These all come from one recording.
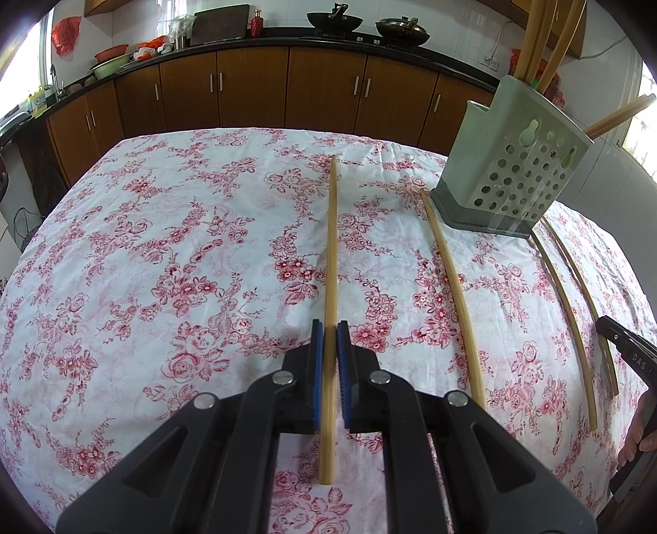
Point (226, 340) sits 12 cm from the camera.
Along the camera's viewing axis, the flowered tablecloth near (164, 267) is 14 cm out.
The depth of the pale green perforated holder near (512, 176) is 16 cm.
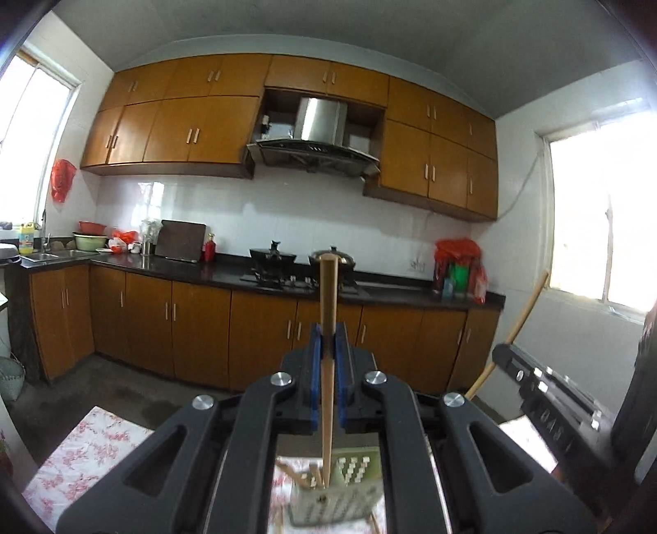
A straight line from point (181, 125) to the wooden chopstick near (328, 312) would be 195 cm long.
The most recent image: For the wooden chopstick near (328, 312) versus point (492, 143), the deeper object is point (492, 143).
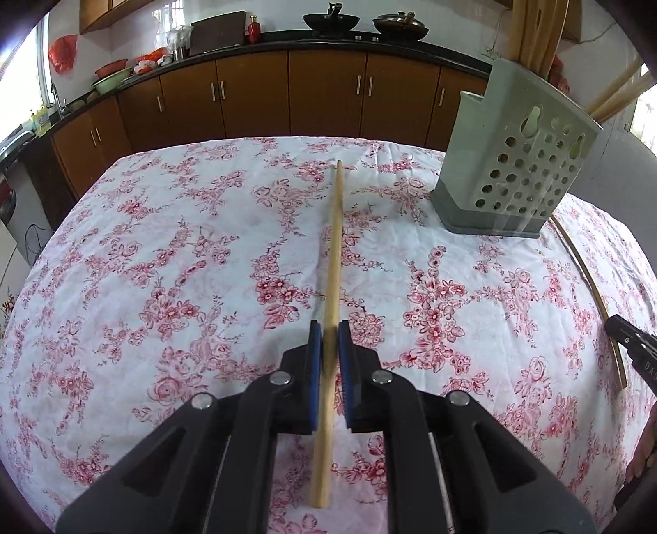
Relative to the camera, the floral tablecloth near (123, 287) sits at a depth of 14 cm.
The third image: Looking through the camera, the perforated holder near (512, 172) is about 14 cm away.
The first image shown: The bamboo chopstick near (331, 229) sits 18 cm from the camera.
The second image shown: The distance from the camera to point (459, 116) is 165 cm.
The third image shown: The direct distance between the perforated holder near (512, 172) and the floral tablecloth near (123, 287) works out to 30 cm.
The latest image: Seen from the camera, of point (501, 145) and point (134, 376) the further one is point (501, 145).
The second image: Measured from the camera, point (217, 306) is 135 cm away.
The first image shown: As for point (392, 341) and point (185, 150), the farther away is point (185, 150).
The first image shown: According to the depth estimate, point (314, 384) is 8 cm from the camera.
